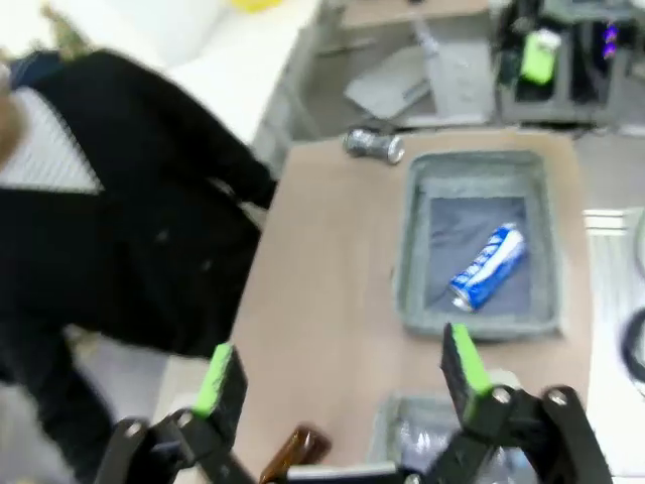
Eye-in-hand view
1. Does the dark can @ (364,141) measure less than 2.9 centimeters in width? (yes/no)
no
2. The blue can @ (474,284) is the destination. Which way should the dark can @ (364,141) be pushed: left or right?
right
3. To get the blue can @ (474,284) onto the dark can @ (364,141), is the required image direction down or up?
up
